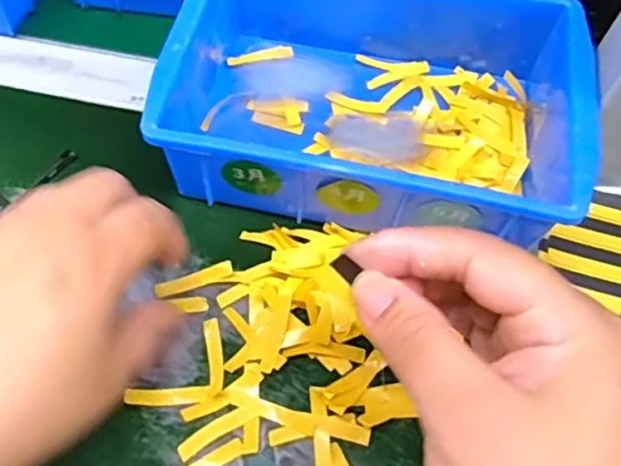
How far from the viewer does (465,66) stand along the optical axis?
0.352 m

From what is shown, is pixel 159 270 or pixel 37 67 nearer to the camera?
pixel 159 270

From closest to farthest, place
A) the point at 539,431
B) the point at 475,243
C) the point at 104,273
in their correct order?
the point at 539,431 < the point at 475,243 < the point at 104,273

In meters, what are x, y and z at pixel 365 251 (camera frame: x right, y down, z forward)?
(0.017, 0.006, 0.194)

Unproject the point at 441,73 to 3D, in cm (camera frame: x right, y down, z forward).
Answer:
(7.6, -9.4, 35.7)

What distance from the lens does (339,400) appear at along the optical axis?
268 millimetres

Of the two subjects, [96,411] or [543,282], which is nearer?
[543,282]

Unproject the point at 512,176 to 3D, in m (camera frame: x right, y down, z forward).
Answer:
(0.104, -0.030, 0.320)

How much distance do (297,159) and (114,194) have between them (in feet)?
0.262

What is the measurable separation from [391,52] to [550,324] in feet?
0.764

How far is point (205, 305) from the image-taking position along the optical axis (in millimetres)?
293

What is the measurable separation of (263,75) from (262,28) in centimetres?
3.6

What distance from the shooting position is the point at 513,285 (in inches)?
6.81

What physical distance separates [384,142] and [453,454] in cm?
20.5

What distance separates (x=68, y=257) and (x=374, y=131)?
0.190m

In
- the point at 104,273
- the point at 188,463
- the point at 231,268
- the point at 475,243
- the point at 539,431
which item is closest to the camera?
the point at 539,431

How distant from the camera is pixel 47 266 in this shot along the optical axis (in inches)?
7.69

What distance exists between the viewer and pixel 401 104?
1.127ft

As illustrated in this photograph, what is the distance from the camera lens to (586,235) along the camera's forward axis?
31.1cm

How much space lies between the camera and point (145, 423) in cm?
26.7

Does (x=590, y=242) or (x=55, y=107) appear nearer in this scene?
(x=590, y=242)

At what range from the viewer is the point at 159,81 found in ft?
0.910

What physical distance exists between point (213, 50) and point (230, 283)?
129 millimetres
